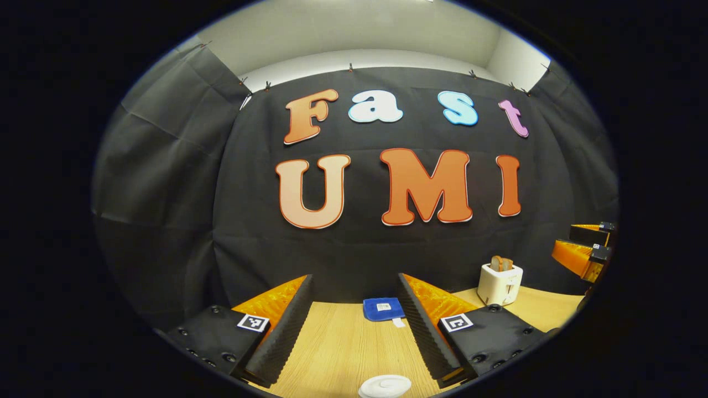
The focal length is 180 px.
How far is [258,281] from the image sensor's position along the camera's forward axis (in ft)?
2.17

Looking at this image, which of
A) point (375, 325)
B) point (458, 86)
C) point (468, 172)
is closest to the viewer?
point (375, 325)

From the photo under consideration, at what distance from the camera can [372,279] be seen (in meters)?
0.64

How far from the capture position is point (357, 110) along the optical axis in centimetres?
72.4

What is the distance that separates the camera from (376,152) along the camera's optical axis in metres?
0.67

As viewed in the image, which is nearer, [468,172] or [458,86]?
[468,172]

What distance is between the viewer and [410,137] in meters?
0.67

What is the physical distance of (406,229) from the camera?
24.35 inches

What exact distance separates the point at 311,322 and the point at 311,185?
1.995ft

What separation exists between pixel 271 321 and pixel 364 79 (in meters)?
1.12

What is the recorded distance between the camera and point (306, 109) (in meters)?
0.77

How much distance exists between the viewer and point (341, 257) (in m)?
0.66

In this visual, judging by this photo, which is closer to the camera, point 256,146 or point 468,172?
point 468,172

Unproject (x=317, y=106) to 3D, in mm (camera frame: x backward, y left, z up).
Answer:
(-760, 187, 550)

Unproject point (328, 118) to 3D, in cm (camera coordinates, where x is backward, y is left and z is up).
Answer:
(-74.3, 12.2, 45.2)

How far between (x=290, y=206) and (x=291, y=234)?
0.13m

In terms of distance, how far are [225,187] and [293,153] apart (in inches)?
14.80

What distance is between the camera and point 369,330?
444mm

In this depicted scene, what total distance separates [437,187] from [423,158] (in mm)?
138

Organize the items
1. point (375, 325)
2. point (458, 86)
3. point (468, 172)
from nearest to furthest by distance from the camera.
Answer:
point (375, 325)
point (468, 172)
point (458, 86)

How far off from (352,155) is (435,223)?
0.43 meters

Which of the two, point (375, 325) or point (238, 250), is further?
point (238, 250)

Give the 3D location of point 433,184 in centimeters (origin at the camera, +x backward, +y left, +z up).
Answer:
(-60.6, -29.2, 7.5)
